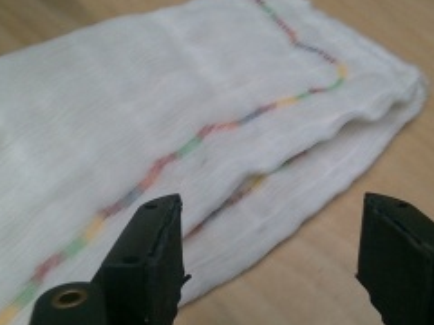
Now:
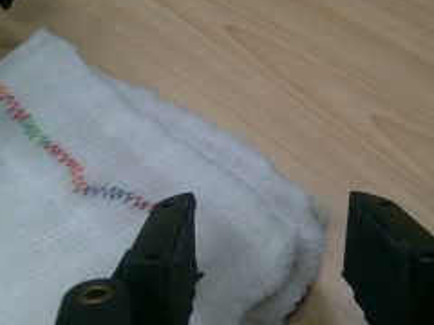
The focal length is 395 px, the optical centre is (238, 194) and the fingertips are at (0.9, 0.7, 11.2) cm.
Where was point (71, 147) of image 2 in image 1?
[287, 22]
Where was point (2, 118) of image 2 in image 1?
out of view
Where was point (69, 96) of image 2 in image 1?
out of view
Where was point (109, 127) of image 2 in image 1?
[305, 19]
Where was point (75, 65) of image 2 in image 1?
out of view
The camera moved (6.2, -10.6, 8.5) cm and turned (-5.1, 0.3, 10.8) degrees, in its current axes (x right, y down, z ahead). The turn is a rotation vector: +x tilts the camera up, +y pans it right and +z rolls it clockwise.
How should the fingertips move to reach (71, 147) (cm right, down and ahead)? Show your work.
In image 1: (287, 22)
Lens distortion: small
Without the rotation = (287, 22) rotated by (5.1, -0.3, -10.8) degrees = (249, -28)
Shift in x = 249 - 71 = 178 px
Pixels from centre = 249 - 238 = 11 px
Depth = (focal length * move right - pixels from centre * move ahead) / shift = (395 * 6.2 - 11 * 8.5) / 178 = (2449 - 93.5) / 178 = 2355.5 / 178 = 13.2 cm
Right of the camera = (x - centre x) * depth / focal length = (71 - 238) * 13.2 / 395 = -5.6 cm
Down from the camera = (y - centre y) * depth / focal length = (147 - 194) * 13.2 / 395 = -1.6 cm
From the fingertips = (right, down, depth) - fingertips = (-5.6, -1.6, 13.2) - (0.9, 0.7, 11.2) = (-6.5, -2.3, 2.0) cm
Between the fingers? no
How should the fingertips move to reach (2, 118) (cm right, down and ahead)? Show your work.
In image 1: out of view, so can't triangulate
Depth ~ 13.0 cm
Right of the camera = (x - centre x) * depth / focal length = (2 - 238) * 13.0 / 395 = -7.8 cm
Down from the camera = (y - centre y) * depth / focal length = (118 - 194) * 13.0 / 395 = -2.5 cm
From the fingertips = (right, down, depth) - fingertips = (-7.8, -2.5, 13.0) - (0.9, 0.7, 11.2) = (-8.7, -3.2, 1.8) cm
Between the fingers? no
